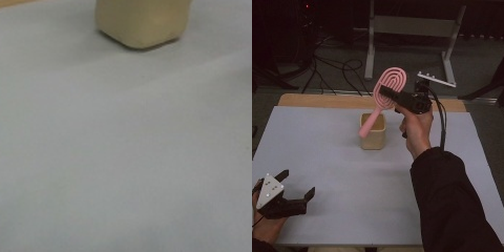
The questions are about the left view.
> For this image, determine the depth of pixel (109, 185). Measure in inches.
roughly 7.7 inches
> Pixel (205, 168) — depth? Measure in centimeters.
roughly 21.6 centimeters
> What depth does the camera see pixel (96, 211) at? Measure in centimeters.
roughly 18.0 centimeters
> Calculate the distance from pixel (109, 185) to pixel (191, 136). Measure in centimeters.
roughly 7.7 centimeters
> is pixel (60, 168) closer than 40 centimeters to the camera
yes
